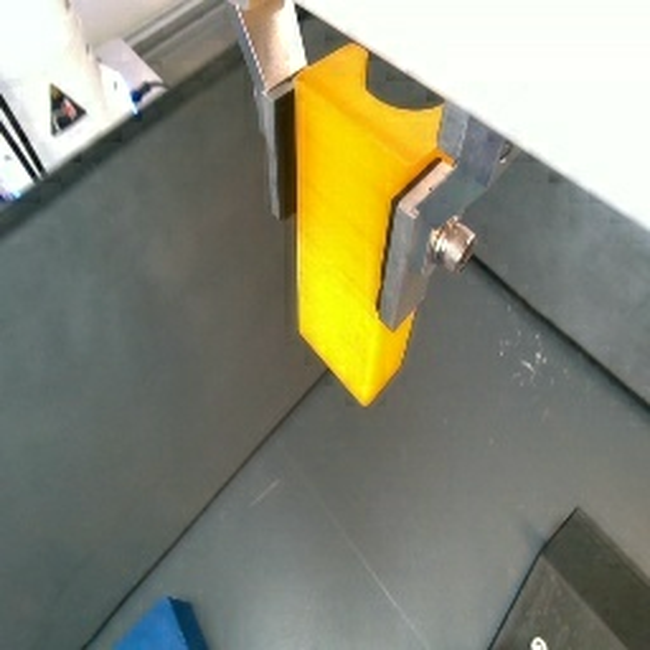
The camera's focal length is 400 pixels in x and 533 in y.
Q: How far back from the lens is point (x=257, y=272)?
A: 13.3 inches
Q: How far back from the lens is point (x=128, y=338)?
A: 11.6 inches
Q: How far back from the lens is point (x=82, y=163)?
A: 11.0 inches
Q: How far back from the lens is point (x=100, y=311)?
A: 11.2 inches
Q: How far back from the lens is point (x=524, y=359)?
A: 15.1 inches
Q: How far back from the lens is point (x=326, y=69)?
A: 5.3 inches
